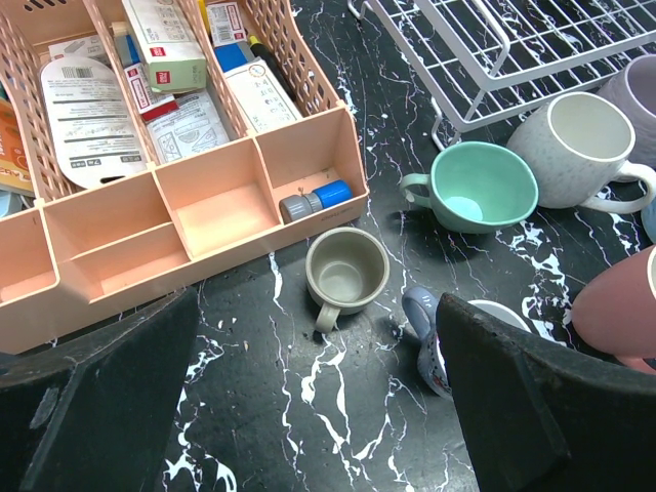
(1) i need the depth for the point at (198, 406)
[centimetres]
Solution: Roughly 31.8 centimetres from the viewpoint.
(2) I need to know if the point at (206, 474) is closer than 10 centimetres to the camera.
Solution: No.
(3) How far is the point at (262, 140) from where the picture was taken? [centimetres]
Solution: Roughly 32.3 centimetres.
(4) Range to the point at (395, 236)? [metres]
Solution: 0.388 metres or so.
